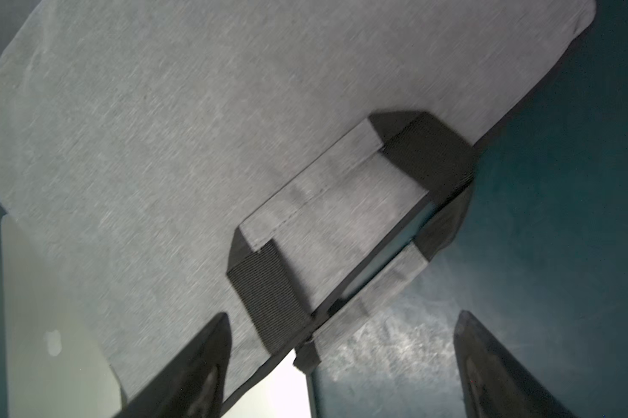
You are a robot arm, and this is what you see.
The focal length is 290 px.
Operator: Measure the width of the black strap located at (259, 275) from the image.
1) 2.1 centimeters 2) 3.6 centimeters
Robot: 2
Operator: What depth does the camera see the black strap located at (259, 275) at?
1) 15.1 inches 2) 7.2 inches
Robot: 2
